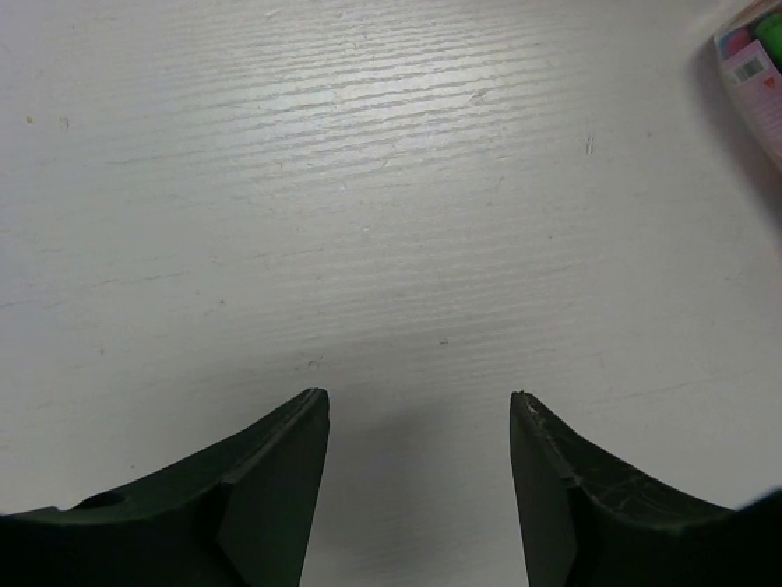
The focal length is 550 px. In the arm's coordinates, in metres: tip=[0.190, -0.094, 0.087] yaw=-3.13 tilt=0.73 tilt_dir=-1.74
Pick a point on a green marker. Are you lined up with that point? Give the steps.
Green marker: at (774, 31)
Going straight down, the gripper lands at: (393, 348)
Error right in the image ≈ 0.126 m
Error up in the image ≈ 0.115 m
Image right, in the arm's axes = (cos(yaw), sin(yaw)) = (cos(-3.13), sin(-3.13)) = (-1.000, -0.012)
Image up, in the arm's axes = (-sin(yaw), cos(yaw)) = (0.012, -1.000)
Move = error right × image right + error up × image up = 0.126 × (-1.000, -0.012) + 0.115 × (0.012, -1.000) = (-0.125, -0.117) m
Goal = tip + move = (0.190, -0.094) + (-0.125, -0.117) = (0.065, -0.211) m
Length of the move = √((-0.125)² + (-0.117)²) = 0.171 m
Lined up (within 0.02 m)? 0.171 ≥ 0.02, so no
